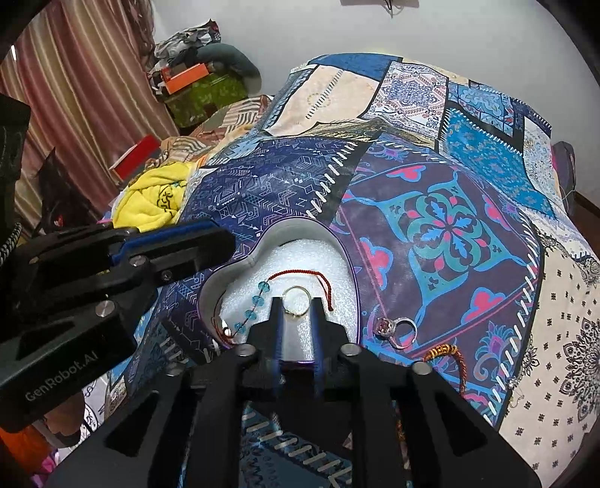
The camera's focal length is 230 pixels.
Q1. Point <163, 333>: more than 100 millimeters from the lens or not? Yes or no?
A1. Yes

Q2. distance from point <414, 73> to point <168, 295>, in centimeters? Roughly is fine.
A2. 71 centimeters

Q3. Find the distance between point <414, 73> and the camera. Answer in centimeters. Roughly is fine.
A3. 42 centimeters

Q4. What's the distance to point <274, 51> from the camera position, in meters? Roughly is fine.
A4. 1.11 meters

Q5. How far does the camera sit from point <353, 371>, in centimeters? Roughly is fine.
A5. 7 centimeters

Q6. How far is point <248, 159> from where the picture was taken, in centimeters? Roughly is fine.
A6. 26 centimeters

